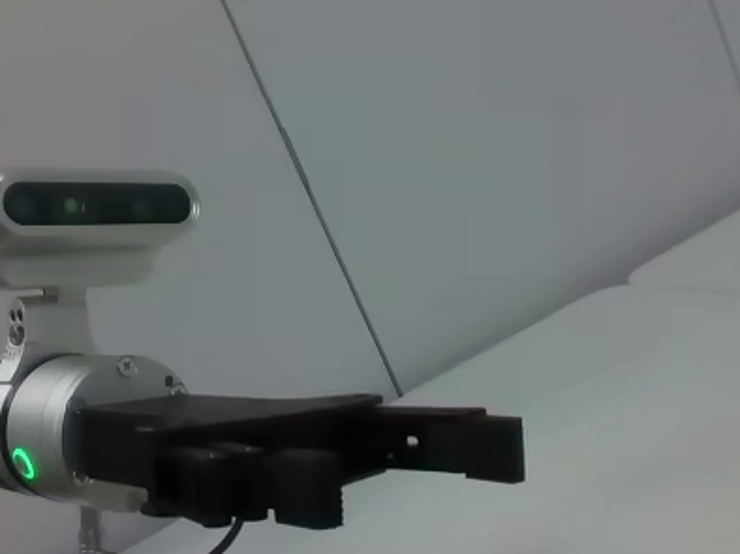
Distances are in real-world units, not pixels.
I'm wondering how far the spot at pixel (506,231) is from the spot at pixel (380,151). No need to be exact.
5 inches
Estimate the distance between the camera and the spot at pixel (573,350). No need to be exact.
33 inches
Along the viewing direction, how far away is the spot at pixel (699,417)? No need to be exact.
25 inches
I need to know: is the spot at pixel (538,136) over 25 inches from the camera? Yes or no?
yes
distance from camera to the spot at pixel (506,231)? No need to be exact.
37 inches
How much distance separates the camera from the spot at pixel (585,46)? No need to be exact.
37 inches
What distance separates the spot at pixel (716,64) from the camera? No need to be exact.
39 inches
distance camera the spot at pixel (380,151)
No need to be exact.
35 inches
